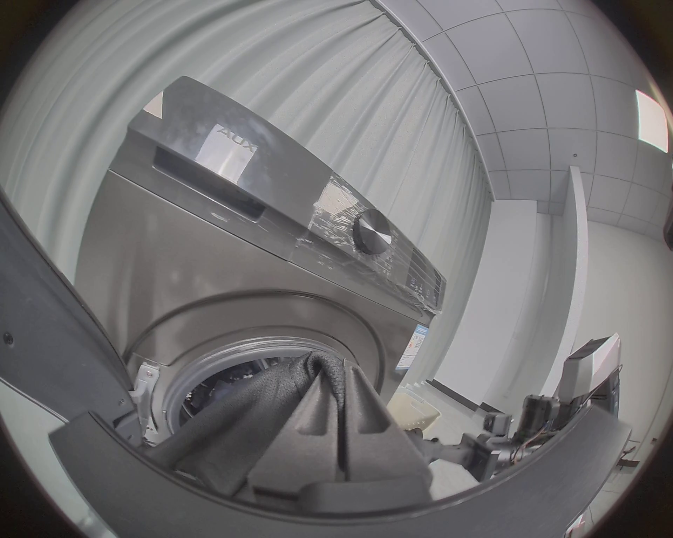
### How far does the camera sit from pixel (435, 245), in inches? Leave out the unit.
53.3

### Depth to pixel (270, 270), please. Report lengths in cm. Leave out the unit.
18.2

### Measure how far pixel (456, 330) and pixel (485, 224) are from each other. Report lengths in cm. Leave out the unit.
159.4

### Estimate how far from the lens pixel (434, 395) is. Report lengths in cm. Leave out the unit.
175.0

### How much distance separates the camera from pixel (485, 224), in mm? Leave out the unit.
2172

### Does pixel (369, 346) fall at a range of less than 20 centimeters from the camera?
No

